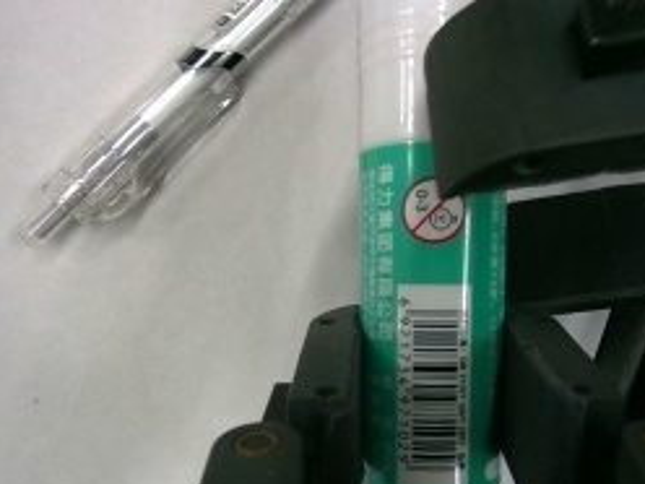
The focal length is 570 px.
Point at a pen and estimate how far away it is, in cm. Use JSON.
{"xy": [113, 178], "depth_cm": 13.6}
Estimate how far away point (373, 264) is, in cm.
7.9
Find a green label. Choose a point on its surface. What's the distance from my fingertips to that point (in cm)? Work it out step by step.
Where the fingertips would meet: pixel (430, 350), depth ≈ 11.4 cm
Green label: pixel (433, 238), depth ≈ 7.5 cm
Forward = object depth - fingertip depth = 7.5 - 11.4 = -3.9 cm
Right of the fingertips ≈ -0.3 cm
Down from the fingertips ≈ -1.7 cm
Total distance = sqrt(forward^2 + right^2 + down^2) = sqrt((-3.9)^2 + (-0.3)^2 + (-1.7)^2) = 4.3 cm
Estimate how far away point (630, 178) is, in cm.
17.9
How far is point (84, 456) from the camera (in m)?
0.140
